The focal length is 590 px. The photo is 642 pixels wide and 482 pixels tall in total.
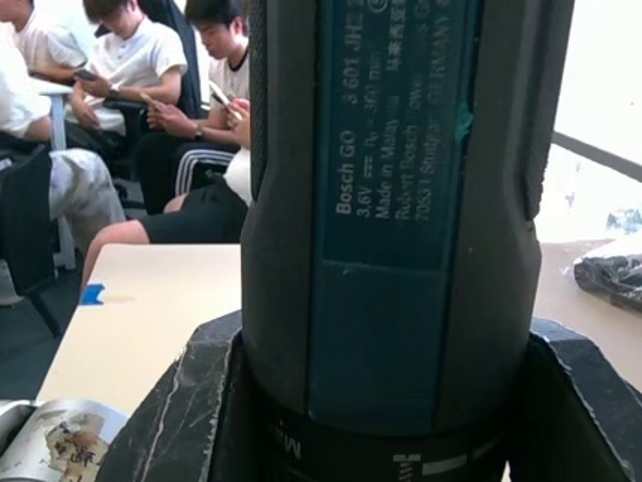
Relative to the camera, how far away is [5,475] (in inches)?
8.92

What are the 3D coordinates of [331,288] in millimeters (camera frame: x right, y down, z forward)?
(1, 5, 64)

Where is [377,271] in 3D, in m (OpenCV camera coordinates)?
(0.006, 0.003, 0.063)

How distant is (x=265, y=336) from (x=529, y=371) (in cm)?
3.5

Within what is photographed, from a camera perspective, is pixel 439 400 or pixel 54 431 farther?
pixel 54 431

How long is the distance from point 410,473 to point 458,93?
45 mm

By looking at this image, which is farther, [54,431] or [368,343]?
[54,431]

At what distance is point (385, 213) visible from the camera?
61 mm

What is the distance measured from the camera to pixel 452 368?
0.216ft

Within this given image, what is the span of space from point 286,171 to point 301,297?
0.014 m

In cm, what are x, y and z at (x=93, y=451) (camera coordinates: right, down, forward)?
(-9.6, 8.9, 24.6)

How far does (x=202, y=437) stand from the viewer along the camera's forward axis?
0.061 meters

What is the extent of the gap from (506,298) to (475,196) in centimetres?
1.3

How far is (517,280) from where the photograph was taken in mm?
65

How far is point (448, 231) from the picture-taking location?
0.200ft

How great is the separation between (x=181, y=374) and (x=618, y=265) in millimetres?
626

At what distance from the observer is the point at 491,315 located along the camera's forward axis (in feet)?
0.214

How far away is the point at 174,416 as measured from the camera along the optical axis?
6.4 centimetres

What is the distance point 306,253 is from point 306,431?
23mm

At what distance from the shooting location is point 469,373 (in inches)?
2.63

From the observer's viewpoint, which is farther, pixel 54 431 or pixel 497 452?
pixel 54 431
